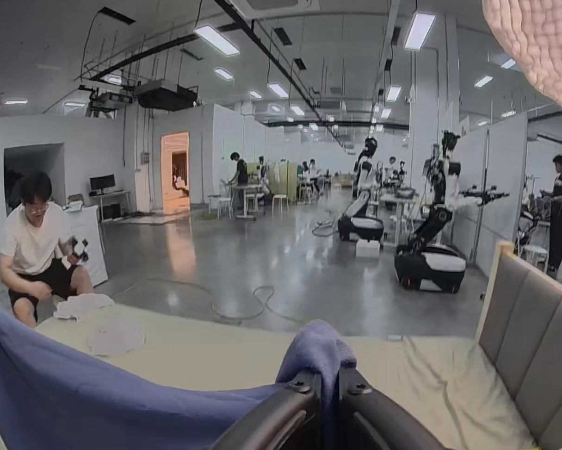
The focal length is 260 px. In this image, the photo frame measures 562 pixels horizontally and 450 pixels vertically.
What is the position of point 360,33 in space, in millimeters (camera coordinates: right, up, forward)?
(1573, 4529, 4943)

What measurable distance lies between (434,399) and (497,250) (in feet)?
1.80

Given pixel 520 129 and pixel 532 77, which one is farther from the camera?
pixel 520 129

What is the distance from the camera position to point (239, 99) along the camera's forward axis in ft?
23.08

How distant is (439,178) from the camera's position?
2058 mm

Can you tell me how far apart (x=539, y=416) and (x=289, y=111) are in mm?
7470

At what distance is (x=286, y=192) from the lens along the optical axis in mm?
6495

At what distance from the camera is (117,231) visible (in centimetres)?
519.5

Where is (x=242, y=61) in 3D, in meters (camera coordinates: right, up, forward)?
(-1.192, 4.334, 6.213)

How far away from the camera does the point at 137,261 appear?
329.4cm

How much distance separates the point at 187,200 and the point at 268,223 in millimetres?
3245

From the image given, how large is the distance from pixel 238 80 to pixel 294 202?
3.84m

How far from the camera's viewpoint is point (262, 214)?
6011 millimetres

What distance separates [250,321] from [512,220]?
2462mm

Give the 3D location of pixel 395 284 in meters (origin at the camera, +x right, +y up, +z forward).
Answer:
(1.112, -0.581, 2.352)

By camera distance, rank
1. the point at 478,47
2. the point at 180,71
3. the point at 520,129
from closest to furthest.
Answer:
the point at 520,129
the point at 478,47
the point at 180,71

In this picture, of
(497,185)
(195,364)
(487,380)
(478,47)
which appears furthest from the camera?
(478,47)

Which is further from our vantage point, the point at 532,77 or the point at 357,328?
the point at 357,328

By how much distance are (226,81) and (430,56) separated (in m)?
5.22

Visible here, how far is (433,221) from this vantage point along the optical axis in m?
2.17

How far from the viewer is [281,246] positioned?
376.5cm

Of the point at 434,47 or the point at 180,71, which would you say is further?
the point at 180,71

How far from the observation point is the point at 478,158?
263.0 cm
